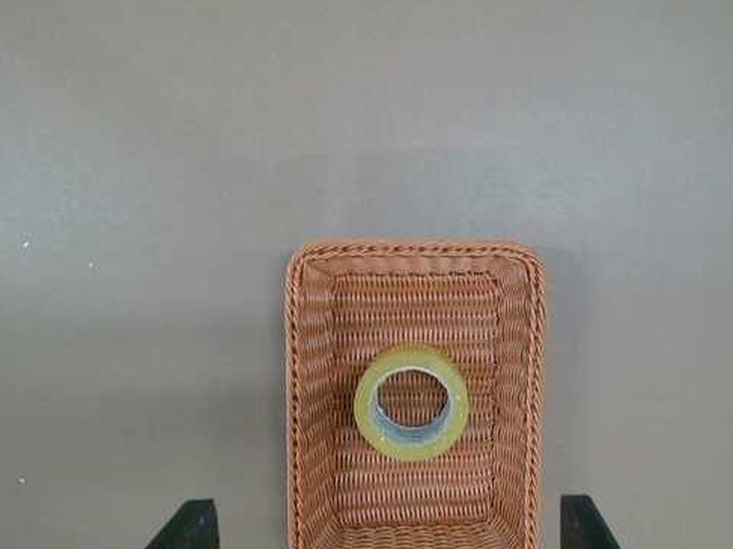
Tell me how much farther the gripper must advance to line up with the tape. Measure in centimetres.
The approach depth from the fingertips to the tape is about 40.4 cm.
